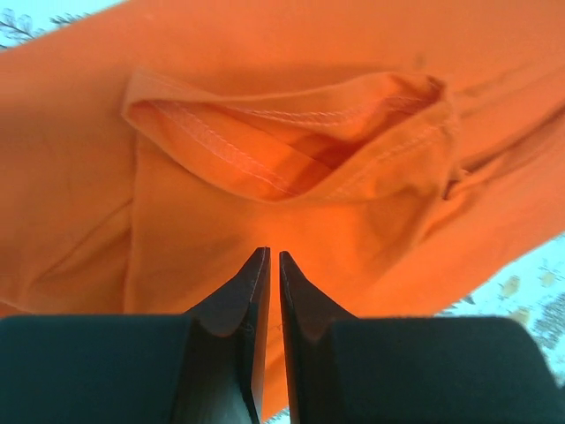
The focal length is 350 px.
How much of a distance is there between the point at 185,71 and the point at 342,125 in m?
0.069

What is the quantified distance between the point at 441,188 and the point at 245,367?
13.0 centimetres

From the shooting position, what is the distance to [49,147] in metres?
0.136

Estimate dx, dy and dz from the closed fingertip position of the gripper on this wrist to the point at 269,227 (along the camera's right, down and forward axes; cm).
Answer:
(-0.2, -1.2, 2.2)

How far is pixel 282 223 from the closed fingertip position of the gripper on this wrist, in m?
0.027

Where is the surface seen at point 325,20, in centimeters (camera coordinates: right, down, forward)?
(2.2, -8.7, 15.3)

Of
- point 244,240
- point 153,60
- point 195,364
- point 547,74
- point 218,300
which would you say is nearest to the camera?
point 195,364

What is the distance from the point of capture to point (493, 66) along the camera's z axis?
7.28 inches

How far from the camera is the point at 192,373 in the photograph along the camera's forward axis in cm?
4.1

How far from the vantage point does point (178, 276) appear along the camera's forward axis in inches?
6.52

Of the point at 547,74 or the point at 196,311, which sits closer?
the point at 196,311

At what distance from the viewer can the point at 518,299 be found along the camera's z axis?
0.265 metres

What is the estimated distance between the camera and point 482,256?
226 mm

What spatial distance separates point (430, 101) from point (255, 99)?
8.3cm

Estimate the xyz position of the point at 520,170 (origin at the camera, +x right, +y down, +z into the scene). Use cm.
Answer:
(15.3, -2.8, 21.4)

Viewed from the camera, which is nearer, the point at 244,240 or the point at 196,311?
the point at 196,311

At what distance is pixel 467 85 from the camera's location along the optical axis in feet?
0.604

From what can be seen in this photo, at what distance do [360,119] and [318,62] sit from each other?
0.034m

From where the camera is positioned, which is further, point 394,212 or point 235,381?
point 394,212

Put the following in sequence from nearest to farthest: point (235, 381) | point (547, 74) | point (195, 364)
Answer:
point (195, 364), point (235, 381), point (547, 74)

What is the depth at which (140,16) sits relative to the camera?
0.132 meters

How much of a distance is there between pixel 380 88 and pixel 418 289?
0.125 m

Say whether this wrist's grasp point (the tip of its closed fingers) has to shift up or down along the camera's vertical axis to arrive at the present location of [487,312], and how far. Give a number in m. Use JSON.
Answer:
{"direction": "down", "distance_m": 0.055}

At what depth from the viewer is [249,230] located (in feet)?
0.552

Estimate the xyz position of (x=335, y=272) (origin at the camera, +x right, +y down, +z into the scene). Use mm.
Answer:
(33, 32, 191)

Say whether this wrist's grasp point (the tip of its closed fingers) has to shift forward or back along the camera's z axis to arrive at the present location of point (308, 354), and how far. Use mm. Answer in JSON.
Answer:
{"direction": "back", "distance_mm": 100}

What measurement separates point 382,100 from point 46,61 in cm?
13.7
